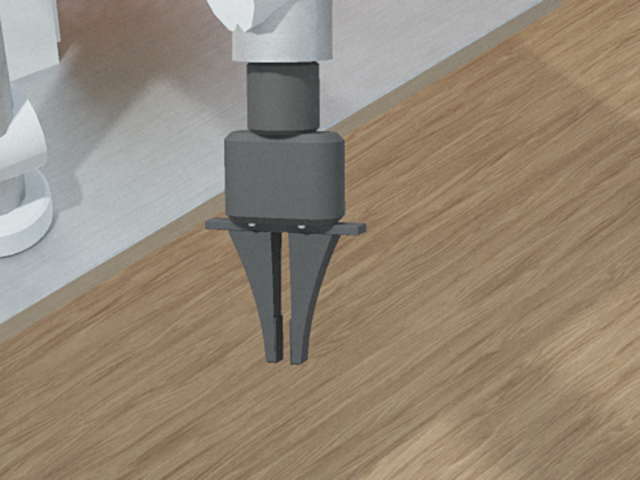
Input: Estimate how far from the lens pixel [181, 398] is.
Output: 2.54 m
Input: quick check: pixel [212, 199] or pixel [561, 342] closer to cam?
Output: Pixel [212, 199]
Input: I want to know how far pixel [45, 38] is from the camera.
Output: 1.82 m
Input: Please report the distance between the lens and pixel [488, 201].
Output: 2.82 m
